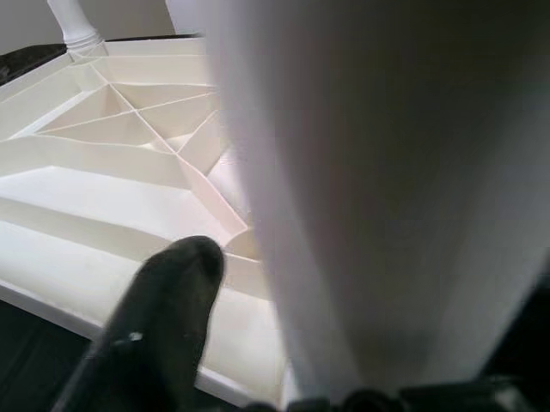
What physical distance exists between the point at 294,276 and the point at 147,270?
0.033 m

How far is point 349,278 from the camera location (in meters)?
0.071

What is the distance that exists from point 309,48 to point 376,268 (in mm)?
43

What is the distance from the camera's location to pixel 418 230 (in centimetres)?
6.4

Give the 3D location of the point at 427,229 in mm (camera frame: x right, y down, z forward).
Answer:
(28, 5, 63)

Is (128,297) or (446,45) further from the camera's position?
(128,297)

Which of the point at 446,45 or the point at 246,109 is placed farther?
the point at 246,109

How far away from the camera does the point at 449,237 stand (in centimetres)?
6.5

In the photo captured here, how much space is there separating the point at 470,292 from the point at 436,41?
50 millimetres

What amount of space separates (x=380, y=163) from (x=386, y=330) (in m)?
0.039

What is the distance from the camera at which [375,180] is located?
6.0 centimetres

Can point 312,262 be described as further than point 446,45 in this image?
Yes

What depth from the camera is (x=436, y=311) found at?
0.240ft

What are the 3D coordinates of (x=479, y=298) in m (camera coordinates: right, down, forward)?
(0.042, 0.020, 0.072)

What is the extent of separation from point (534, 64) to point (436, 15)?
1.5 centimetres

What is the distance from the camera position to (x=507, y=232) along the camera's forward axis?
0.214ft

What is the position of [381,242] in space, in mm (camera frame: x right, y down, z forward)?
(20, 8, 66)

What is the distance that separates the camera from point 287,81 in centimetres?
5.7

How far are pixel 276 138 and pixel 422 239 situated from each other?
0.033m

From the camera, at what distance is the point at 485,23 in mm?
47

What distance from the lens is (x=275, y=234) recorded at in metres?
0.067
